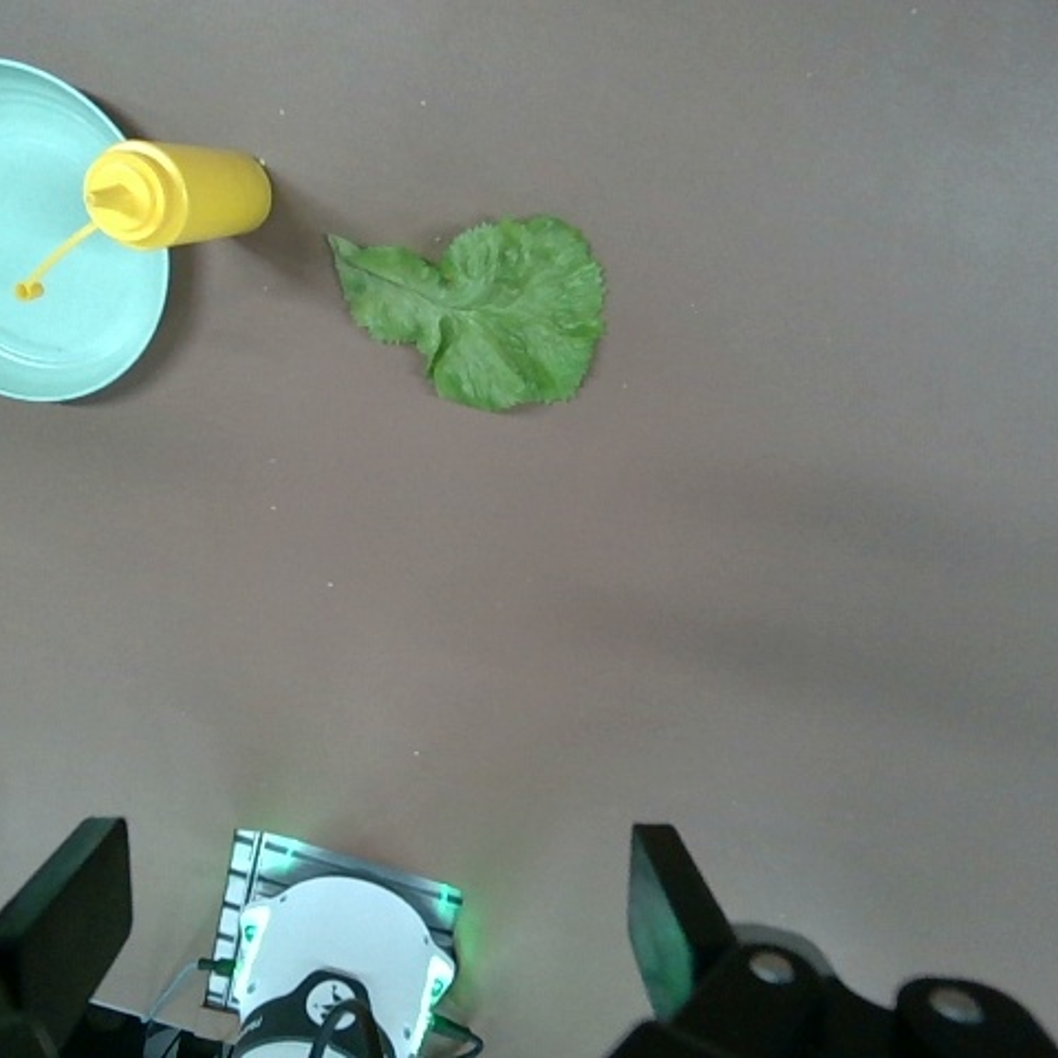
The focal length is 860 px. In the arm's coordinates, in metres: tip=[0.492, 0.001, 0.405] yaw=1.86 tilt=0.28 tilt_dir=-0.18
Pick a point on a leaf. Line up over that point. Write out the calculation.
Leaf: at (505, 320)
Where the gripper would land: (499, 408)
Gap right in the picture ≈ 0.002 m
Gap up in the picture ≈ 0.048 m
Picture right, in the arm's axes = (cos(yaw), sin(yaw)) = (cos(1.86), sin(1.86)) = (-0.285, 0.958)
Picture up, in the arm's axes = (-sin(yaw), cos(yaw)) = (-0.958, -0.285)
Move = gap right × picture right + gap up × picture up = 0.002 × (-0.285, 0.958) + 0.048 × (-0.958, -0.285) = (-0.047, -0.012) m
Target = tip + move = (0.492, 0.001) + (-0.047, -0.012) = (0.445, -0.011) m
Length of the move = √((-0.047)² + (-0.012)²) = 0.049 m
Already lined up (within 0.02 m)? 0.049 ≥ 0.02, so no
